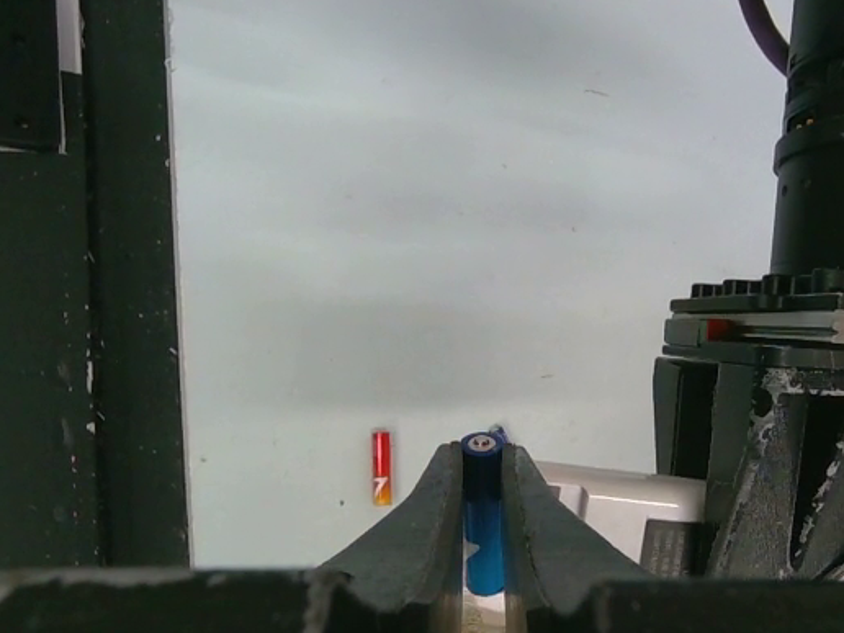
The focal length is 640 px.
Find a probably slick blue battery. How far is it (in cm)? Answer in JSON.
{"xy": [483, 447], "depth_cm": 14.9}
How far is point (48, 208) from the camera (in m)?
0.299
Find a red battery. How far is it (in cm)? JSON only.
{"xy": [380, 439], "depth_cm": 37.8}
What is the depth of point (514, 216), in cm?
45.1
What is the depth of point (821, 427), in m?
0.153
